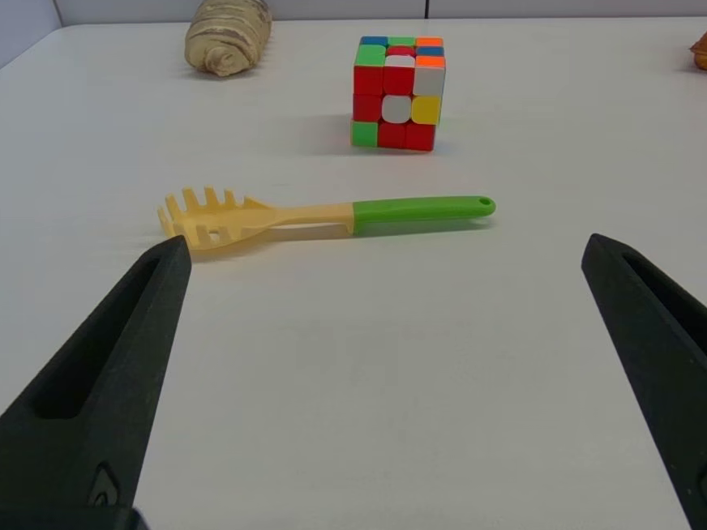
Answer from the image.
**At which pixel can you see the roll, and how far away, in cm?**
(229, 31), 43.4 cm

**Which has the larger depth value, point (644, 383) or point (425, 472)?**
Point (425, 472).

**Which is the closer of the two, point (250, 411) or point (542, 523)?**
Point (542, 523).

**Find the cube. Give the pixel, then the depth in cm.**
(400, 92), 32.7 cm

